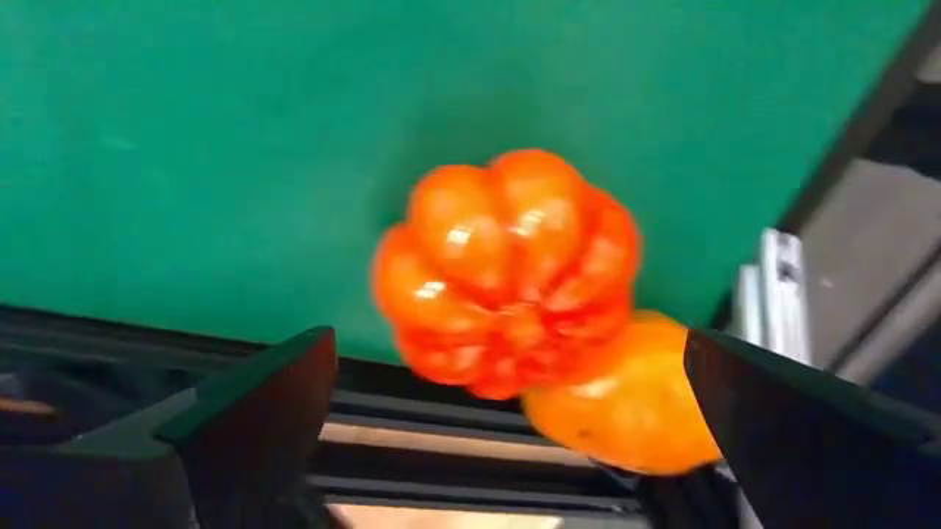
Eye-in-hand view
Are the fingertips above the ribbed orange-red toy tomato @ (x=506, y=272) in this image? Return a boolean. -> false
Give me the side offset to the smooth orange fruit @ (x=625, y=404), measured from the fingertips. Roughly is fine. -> right: 5 cm
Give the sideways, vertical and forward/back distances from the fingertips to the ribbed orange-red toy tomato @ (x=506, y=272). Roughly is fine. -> left: 0 cm, then up: 1 cm, then forward: 3 cm
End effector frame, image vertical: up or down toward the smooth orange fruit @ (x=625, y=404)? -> down
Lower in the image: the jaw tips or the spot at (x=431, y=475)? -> the spot at (x=431, y=475)
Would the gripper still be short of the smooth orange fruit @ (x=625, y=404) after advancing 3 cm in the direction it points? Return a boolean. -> true
